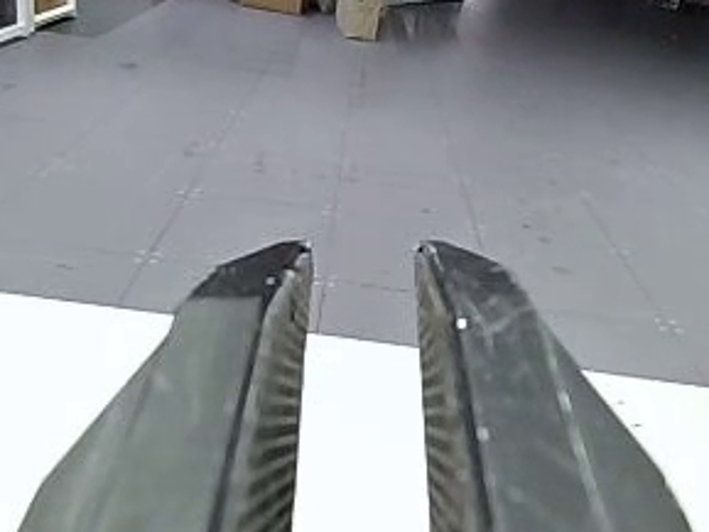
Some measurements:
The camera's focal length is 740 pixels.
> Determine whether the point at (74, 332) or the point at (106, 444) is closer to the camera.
The point at (106, 444)
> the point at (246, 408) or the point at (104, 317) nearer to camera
The point at (246, 408)
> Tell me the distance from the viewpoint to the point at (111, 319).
Approx. 0.486 meters
